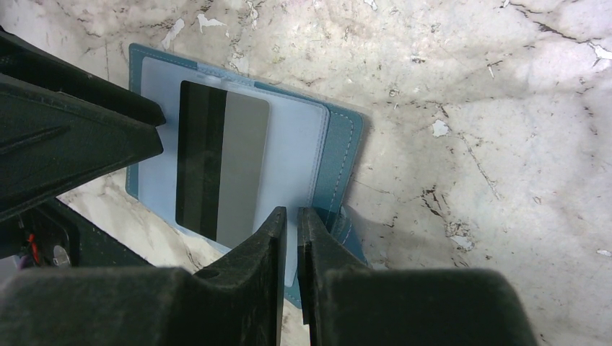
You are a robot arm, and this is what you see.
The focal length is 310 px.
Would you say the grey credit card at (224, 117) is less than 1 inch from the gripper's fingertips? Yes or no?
no

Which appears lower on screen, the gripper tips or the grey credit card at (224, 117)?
the gripper tips

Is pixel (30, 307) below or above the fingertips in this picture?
below

